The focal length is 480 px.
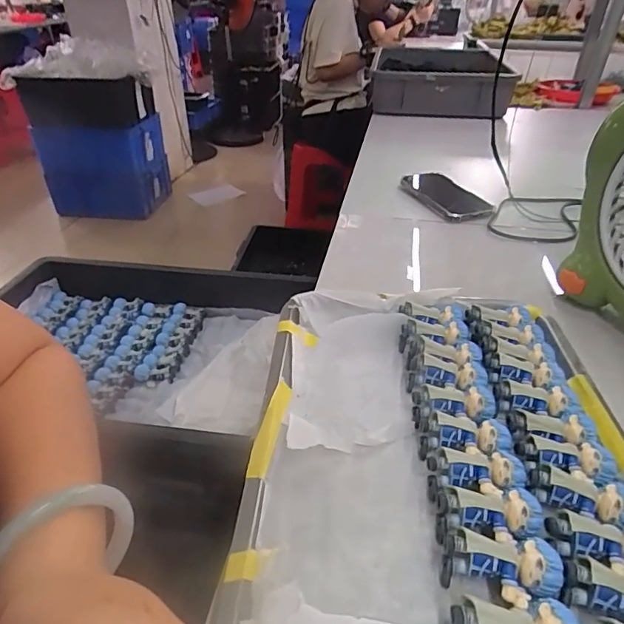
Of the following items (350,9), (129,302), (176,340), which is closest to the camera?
(176,340)

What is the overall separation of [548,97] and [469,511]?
4.362 feet

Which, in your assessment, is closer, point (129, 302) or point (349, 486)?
point (349, 486)

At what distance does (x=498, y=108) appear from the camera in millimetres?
1125

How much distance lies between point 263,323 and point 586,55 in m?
1.225

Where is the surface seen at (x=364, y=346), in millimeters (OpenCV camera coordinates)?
(49, 32, 440)

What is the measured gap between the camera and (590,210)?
1.573 ft

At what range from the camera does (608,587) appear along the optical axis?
24.3 cm

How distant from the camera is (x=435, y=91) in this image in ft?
3.736

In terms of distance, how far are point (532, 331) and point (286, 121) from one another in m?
1.974

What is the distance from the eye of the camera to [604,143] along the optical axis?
0.459 meters

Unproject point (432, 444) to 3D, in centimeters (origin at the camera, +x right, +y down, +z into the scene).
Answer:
(8.7, 9.6, 34.3)

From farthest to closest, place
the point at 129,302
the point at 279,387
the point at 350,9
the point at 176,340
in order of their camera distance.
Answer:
the point at 350,9, the point at 129,302, the point at 176,340, the point at 279,387

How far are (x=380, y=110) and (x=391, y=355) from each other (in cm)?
99.2

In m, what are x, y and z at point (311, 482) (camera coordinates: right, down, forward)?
(0.000, 0.116, 0.323)

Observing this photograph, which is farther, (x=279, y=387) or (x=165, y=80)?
(x=165, y=80)

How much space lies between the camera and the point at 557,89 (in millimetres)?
1290

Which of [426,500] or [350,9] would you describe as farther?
[350,9]

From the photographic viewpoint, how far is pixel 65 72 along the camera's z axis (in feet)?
7.188

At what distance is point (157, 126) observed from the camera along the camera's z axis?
8.461 ft

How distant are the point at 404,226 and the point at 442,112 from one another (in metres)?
0.615

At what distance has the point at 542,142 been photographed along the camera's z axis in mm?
1119

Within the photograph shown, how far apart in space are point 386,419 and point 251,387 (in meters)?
0.405
